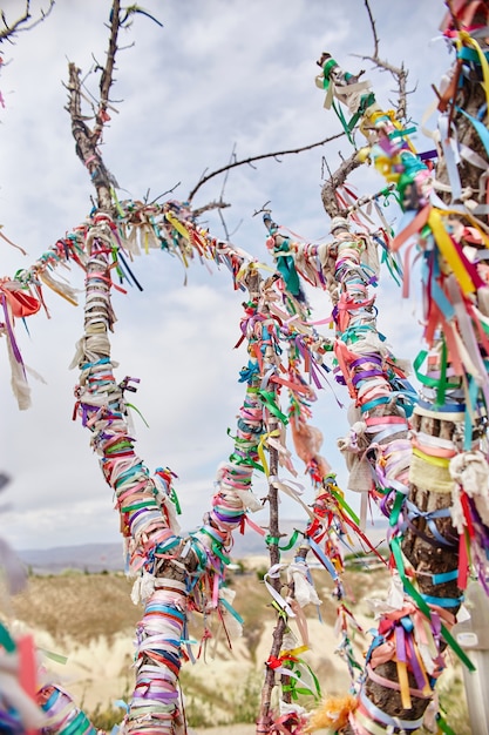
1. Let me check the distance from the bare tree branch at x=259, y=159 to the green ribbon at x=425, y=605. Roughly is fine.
~1331 mm.
